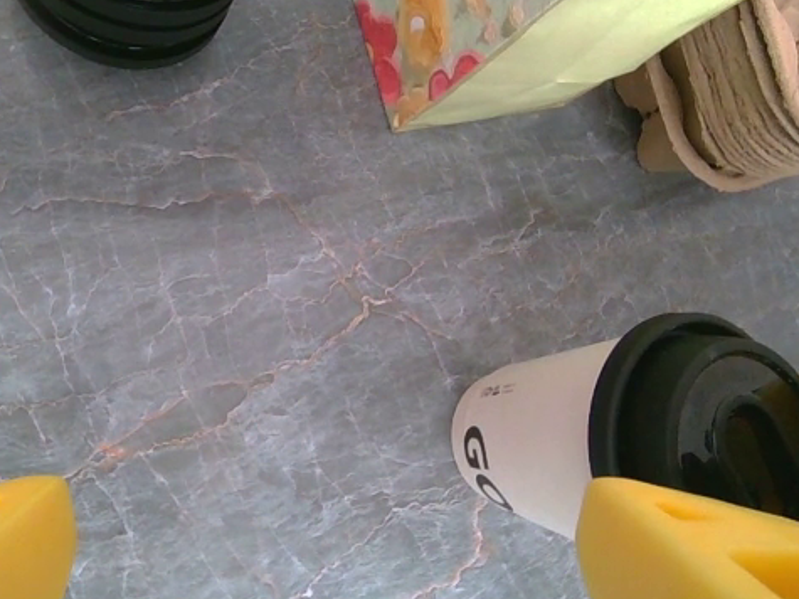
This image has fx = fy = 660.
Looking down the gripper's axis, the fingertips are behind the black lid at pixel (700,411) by 3 inches.
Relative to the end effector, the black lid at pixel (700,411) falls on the right.
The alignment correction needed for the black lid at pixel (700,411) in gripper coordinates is 4 inches right and 2 inches down.
